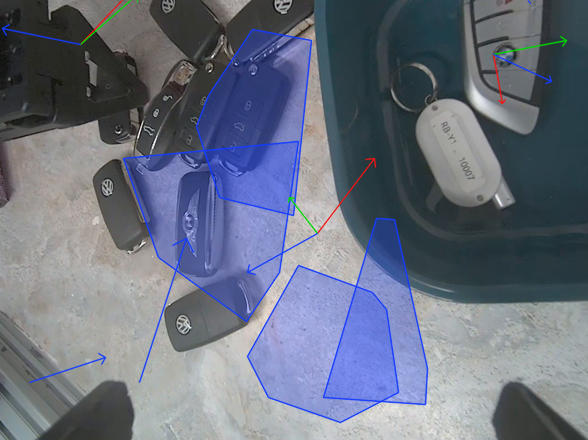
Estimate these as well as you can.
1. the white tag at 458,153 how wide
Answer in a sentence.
I'd put it at 3.1 cm.
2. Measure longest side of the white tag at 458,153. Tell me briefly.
Approximately 5.5 cm.
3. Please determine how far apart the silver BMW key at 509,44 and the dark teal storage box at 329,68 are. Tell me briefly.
Just about 9.2 cm.
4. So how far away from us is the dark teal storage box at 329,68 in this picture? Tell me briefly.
16.9 cm from the camera.
